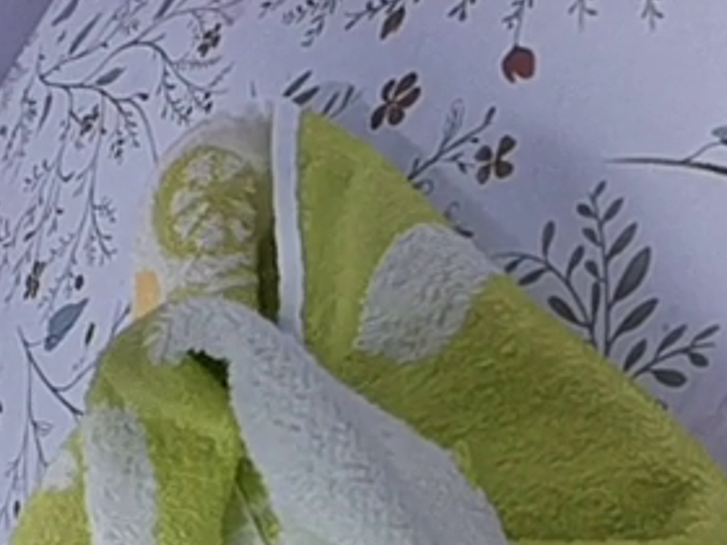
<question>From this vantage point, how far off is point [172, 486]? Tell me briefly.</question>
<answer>Maybe 6.1 inches.</answer>
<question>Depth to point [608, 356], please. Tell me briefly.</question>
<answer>Looks like 6.2 inches.</answer>
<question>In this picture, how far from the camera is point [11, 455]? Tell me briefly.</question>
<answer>Maybe 12.8 inches.</answer>
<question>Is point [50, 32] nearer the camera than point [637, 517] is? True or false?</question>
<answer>false</answer>
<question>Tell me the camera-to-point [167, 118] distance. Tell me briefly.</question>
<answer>The camera is 13.0 inches from point [167, 118].</answer>
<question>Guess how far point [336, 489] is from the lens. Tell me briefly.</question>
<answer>I'd estimate 4.5 inches.</answer>
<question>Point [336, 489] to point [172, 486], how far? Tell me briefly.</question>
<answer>It comes to 2.0 inches.</answer>
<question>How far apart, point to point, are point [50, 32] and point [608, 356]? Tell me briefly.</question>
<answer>It's about 17.9 inches.</answer>
